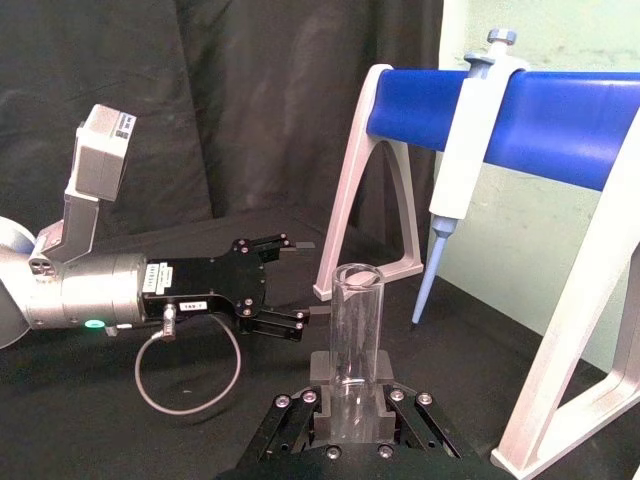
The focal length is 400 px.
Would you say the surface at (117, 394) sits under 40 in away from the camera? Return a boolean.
true

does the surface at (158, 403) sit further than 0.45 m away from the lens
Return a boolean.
false

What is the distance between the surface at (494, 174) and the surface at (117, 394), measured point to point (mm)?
That's roughly 738 mm.

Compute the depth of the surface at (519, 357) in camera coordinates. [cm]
Roughly 41.8 cm from the viewpoint.

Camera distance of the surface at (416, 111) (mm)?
Depth: 381 mm.

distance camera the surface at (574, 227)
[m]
Depth: 0.680 m.

